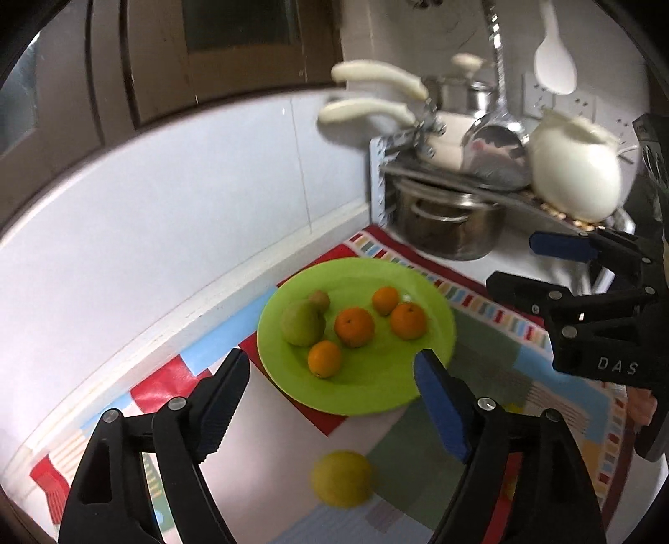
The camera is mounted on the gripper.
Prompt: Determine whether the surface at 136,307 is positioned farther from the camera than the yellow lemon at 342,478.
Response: Yes.

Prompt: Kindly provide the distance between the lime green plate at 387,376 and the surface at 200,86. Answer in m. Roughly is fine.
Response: 0.40 m.

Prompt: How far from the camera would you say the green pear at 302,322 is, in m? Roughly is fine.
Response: 0.25 m.

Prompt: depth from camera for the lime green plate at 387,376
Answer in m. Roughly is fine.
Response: 0.24 m.

